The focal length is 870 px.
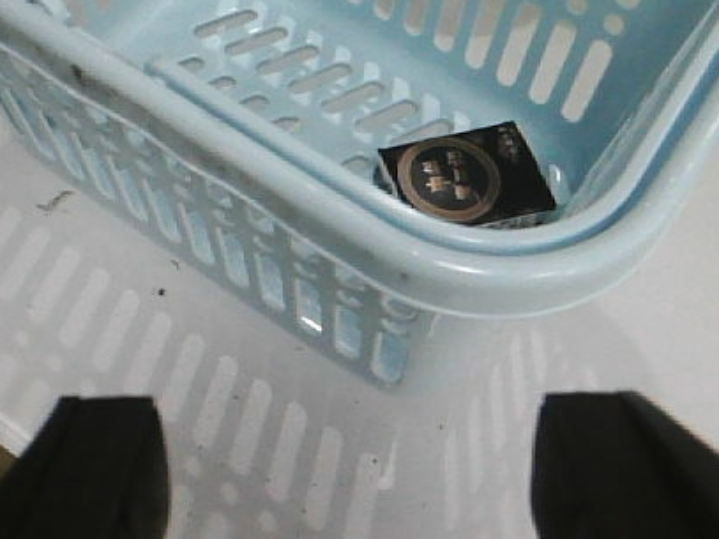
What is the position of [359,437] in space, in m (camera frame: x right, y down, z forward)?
(0.000, 0.073, 0.386)

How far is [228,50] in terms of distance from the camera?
1.553ft

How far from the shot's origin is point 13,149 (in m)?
0.44

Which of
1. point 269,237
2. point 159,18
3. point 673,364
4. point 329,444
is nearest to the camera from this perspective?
point 269,237

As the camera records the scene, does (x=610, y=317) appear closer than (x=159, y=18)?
Yes

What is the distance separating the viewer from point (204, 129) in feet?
0.75

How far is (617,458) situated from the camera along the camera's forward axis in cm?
10.1

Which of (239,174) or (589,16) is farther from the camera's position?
(589,16)

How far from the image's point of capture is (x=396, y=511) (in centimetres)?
37.3

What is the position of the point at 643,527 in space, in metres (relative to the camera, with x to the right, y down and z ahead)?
(0.028, 0.025, 0.089)

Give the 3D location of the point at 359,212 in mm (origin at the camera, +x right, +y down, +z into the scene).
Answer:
(0, -14, 220)

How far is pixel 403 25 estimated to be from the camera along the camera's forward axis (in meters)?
0.46

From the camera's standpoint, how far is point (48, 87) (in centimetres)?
32.6

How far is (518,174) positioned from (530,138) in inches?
1.81

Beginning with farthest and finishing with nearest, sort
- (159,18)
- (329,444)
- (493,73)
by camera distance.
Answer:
(159,18), (493,73), (329,444)

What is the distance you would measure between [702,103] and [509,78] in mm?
209

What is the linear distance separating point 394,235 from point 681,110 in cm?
9.3

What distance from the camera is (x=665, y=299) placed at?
16.95 inches

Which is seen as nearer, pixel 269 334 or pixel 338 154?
pixel 269 334

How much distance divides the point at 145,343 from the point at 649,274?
24.5 cm

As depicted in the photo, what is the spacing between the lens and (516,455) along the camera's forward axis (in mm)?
389

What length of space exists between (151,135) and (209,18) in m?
0.26

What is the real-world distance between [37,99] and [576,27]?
23.7cm
